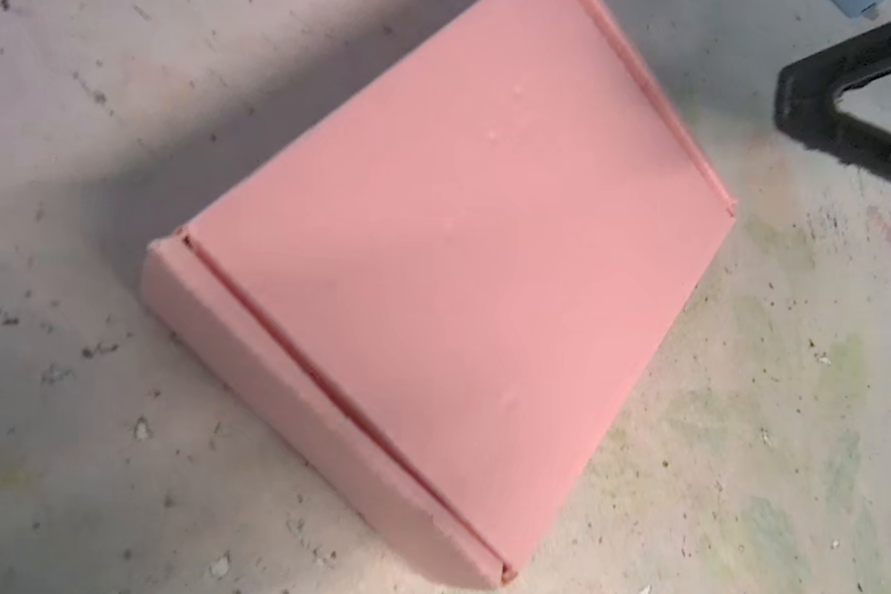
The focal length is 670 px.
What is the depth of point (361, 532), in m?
0.186
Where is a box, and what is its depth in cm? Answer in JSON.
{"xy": [464, 286], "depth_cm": 17.0}
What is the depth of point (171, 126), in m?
0.179
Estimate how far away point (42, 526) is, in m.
0.148
